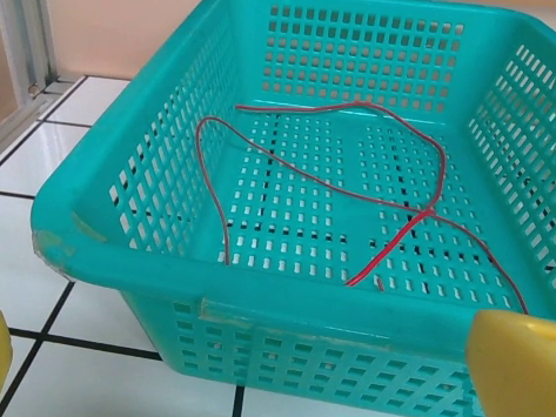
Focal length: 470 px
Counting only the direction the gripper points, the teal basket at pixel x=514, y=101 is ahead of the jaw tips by 25.5 cm.
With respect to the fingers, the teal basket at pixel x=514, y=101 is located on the right.
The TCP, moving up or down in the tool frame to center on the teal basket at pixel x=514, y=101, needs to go 3.8 cm down.
